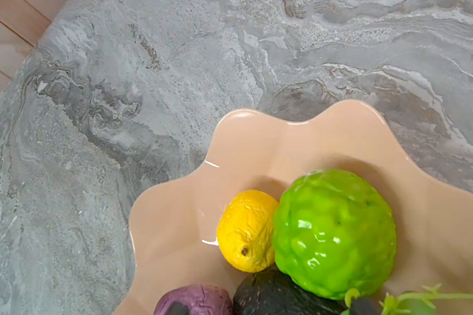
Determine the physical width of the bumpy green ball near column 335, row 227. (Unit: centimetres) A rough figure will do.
7cm
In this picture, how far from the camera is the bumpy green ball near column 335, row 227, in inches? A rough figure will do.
8in
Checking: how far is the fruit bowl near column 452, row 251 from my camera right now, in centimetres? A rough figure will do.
20cm
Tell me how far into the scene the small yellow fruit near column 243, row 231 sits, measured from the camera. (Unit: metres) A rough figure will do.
0.24m
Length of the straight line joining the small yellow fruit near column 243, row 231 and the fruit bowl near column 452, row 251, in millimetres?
122mm
